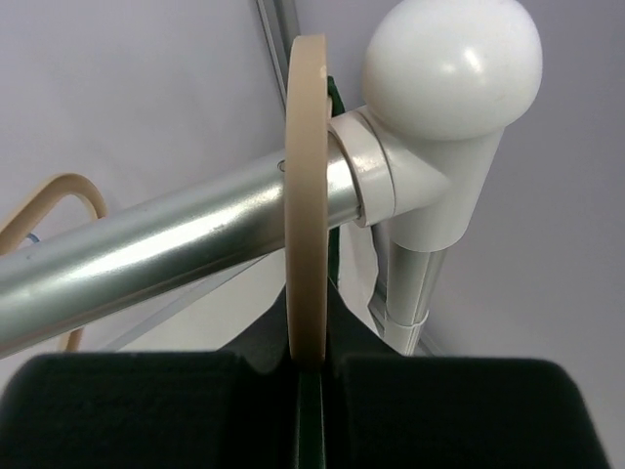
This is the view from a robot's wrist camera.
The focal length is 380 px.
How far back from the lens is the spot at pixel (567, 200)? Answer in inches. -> 8.6 in.
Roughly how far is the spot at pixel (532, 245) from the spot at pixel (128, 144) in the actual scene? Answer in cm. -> 37.2 cm.
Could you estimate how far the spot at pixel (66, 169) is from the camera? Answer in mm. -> 362 mm.
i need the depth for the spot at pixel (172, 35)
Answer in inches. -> 13.0 in.
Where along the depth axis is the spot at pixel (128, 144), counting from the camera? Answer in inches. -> 15.0 in.
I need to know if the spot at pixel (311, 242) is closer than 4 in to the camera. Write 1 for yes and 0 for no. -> 1
